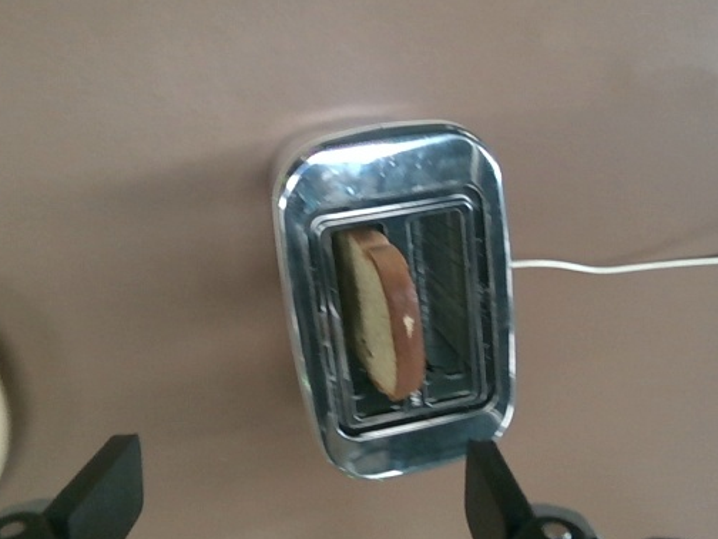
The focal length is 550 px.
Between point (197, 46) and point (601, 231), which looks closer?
point (197, 46)

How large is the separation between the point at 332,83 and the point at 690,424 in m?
0.585

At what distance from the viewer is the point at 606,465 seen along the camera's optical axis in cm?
67.3

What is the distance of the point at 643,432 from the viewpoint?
2.199 feet

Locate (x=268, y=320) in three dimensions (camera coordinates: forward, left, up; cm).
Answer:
(55.3, 9.1, -5.0)

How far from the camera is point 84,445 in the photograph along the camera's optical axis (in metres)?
0.554

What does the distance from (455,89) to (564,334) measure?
0.967 ft

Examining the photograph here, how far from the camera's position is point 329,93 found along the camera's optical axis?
0.508 m

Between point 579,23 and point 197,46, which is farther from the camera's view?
point 579,23

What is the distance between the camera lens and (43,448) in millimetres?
548

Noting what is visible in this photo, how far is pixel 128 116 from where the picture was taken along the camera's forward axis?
48.2 cm

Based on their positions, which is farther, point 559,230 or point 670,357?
point 670,357

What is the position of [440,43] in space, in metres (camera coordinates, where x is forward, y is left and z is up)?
(0.514, -0.077, 0.213)

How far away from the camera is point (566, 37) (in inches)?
21.00

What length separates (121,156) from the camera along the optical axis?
0.490 m

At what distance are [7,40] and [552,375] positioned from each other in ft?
2.062

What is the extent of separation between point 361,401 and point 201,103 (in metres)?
0.298

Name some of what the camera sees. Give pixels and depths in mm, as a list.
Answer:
- toaster (393,163): 349 mm
